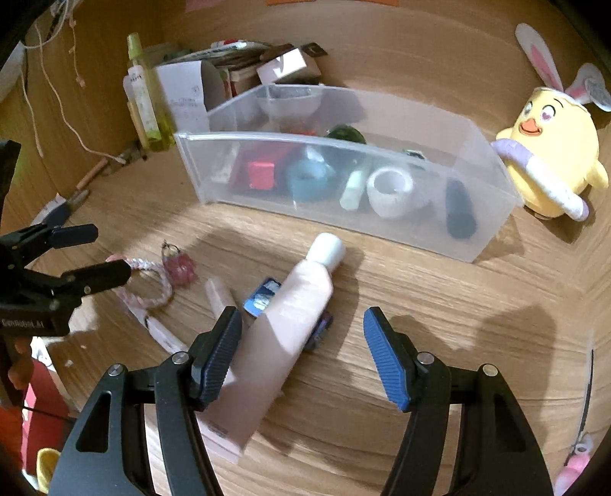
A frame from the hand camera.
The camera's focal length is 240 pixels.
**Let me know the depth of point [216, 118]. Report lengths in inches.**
7.2 in.

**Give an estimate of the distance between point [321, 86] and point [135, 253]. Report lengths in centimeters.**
26.5 cm.

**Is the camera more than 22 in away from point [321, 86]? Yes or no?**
No.

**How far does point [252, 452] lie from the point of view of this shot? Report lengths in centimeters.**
8.9 cm.

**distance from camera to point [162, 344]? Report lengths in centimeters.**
12.0 cm.

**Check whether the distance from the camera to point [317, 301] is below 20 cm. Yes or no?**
Yes.

